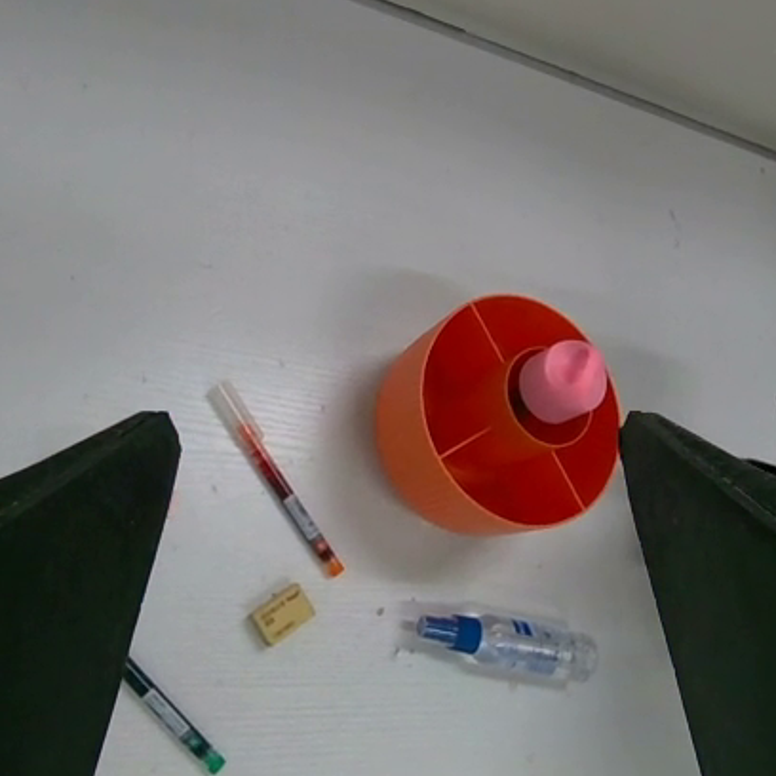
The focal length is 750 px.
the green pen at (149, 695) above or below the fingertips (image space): Below
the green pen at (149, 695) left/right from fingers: Left by 14.3 cm
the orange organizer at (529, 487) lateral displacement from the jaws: Right by 7.2 cm
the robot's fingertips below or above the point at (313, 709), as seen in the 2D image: Above
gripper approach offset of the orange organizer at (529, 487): 15.0 cm
